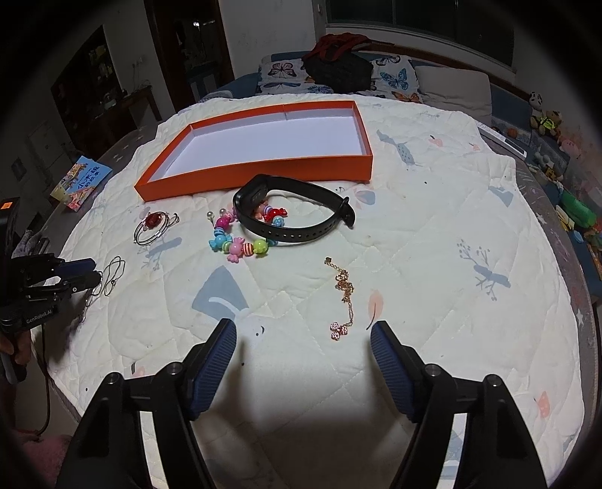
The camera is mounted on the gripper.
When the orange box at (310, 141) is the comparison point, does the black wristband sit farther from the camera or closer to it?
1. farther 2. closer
2
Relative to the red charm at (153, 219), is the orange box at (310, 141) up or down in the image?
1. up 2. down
1
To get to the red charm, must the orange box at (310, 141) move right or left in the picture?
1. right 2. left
2
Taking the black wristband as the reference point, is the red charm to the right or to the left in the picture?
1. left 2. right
1
